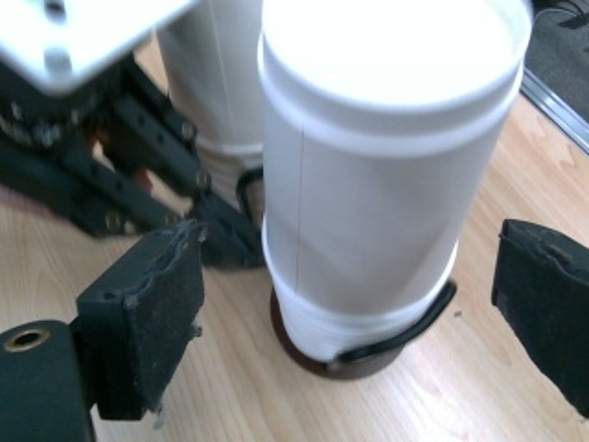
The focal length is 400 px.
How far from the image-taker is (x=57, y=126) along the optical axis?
0.481 feet

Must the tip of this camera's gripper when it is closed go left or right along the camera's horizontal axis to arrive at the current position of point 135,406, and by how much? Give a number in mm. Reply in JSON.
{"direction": "left", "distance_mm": 42}

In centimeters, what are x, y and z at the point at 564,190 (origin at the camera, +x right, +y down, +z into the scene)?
(24.2, -2.7, 34.5)

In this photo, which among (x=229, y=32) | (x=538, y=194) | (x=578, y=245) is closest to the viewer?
(x=578, y=245)

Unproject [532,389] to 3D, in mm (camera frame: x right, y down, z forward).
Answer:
(170, 120, 275)

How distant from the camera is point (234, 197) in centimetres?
22.6

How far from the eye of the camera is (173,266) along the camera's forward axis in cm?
7.8

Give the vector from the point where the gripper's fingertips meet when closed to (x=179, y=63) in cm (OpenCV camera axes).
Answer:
(-6.4, -7.4, 6.1)

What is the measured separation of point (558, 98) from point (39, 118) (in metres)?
1.522

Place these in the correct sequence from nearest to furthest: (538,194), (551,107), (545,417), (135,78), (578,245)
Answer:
(578,245)
(135,78)
(545,417)
(538,194)
(551,107)

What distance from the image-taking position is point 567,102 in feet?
4.125

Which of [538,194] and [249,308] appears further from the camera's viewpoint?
[538,194]

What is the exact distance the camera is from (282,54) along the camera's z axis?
0.295ft

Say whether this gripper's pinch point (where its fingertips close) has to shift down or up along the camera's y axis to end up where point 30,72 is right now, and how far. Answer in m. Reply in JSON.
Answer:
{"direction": "up", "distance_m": 0.045}

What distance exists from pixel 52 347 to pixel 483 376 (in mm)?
294

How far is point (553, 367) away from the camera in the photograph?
0.239 ft

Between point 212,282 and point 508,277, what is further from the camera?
point 212,282

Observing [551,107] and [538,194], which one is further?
[551,107]

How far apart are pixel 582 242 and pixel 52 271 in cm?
44.1

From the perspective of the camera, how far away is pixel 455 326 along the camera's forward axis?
0.978ft

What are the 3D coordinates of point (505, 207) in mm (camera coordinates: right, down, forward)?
(185, -12, 341)

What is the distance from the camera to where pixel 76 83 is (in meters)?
0.109

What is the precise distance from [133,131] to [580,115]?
1480 mm

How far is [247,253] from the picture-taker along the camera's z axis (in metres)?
0.197

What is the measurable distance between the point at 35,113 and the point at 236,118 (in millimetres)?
79

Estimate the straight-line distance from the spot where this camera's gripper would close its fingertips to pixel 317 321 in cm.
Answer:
7.7

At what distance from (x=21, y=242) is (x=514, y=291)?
0.386 meters
